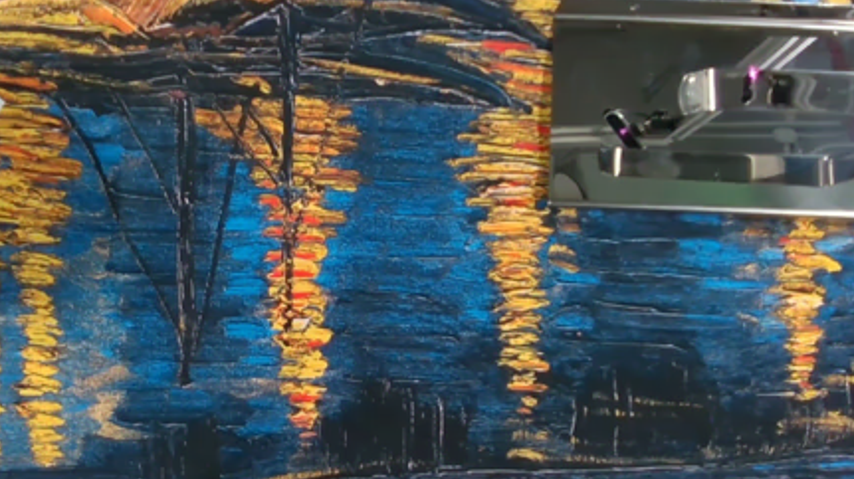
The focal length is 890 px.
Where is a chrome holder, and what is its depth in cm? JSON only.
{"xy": [742, 107], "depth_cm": 37.3}
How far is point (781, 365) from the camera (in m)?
0.451
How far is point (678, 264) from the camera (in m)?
0.450
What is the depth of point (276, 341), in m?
0.447
